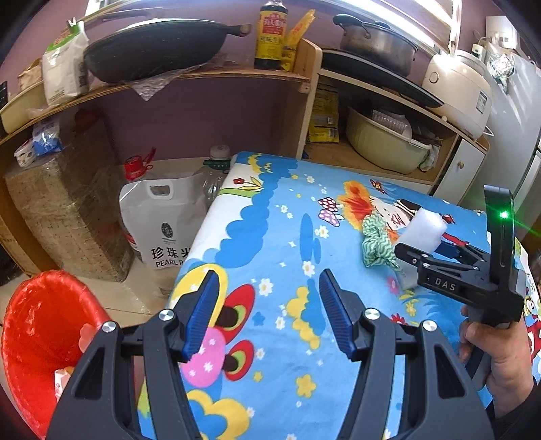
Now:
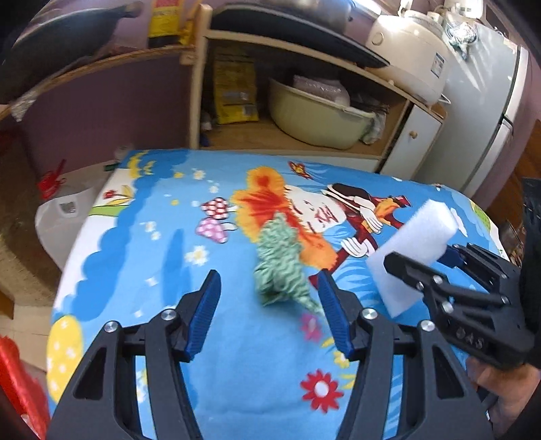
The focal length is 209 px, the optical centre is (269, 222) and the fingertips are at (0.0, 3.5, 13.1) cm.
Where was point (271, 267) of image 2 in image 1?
[375, 240]
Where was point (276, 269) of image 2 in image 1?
[379, 241]
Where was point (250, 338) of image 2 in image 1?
[359, 285]
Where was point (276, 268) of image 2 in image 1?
[379, 240]
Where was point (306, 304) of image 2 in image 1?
[395, 264]
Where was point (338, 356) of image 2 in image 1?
[409, 307]
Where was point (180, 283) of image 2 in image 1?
[312, 247]
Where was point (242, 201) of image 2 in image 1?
[345, 202]
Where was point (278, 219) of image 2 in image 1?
[373, 215]
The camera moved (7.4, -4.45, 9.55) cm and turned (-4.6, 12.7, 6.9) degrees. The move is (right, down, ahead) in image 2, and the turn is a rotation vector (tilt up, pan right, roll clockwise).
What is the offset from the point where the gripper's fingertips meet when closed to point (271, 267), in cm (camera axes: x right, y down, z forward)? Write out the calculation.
Same point in image 1: (375, 240)
Lens distortion: small
Corrected for the turn = (375, 240) rotated by (4.6, -12.7, -6.9) degrees = (322, 213)
Disparity in y = 213 - 267 = -54 px
Pixels from centre = 213 - 222 = -9 px
Depth = (focal length · move down - pixels from centre · move ahead) / disparity = (209 · (-4.45) - (-9) · 9.55) / (-54) = (-930.05 - (-85.95)) / (-54) = -844.1 / (-54) = 15.6 cm
Right of the camera = (x - centre x) · depth / focal length = (271 - 269) · 15.6 / 209 = 0.1 cm
Down from the camera = (y - centre y) · depth / focal length = (267 - 222) · 15.6 / 209 = 3.4 cm
Offset = (right, down, depth) - fingertips = (0.1, 3.4, 15.6) - (0.0, 3.5, 13.1) = (0.1, -0.1, 2.5) cm
Between the fingers? no
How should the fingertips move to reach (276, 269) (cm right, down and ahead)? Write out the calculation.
Same point in image 1: (379, 241)
Lens distortion: noticeable, but triangulation still works here
Corrected for the turn = (379, 241) rotated by (4.6, -12.7, -6.9) degrees = (326, 214)
Disparity in y = 214 - 269 = -55 px
Pixels from centre = 214 - 222 = -8 px
Depth = (focal length · move down - pixels from centre · move ahead) / disparity = (209 · (-4.45) - (-8) · 9.55) / (-55) = (-930.05 - (-76.4)) / (-55) = -853.65 / (-55) = 15.5 cm
Right of the camera = (x - centre x) · depth / focal length = (276 - 269) · 15.5 / 209 = 0.5 cm
Down from the camera = (y - centre y) · depth / focal length = (269 - 222) · 15.5 / 209 = 3.5 cm
Offset = (right, down, depth) - fingertips = (0.5, 3.5, 15.5) - (0.0, 3.5, 13.1) = (0.5, 0.0, 2.4) cm
Between the fingers? no
